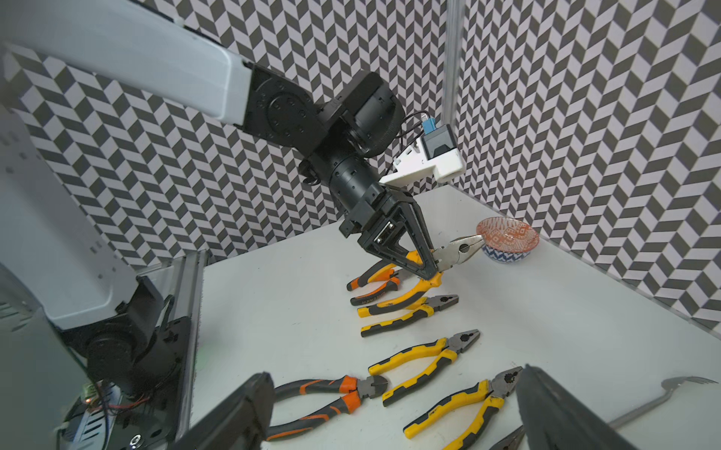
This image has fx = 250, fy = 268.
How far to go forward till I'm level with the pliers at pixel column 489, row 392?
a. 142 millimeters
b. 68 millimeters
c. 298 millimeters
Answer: a
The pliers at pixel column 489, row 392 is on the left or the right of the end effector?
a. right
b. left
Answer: a
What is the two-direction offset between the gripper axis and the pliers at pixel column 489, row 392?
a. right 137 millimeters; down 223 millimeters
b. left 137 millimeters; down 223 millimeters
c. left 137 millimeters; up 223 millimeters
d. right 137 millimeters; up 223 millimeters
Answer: a
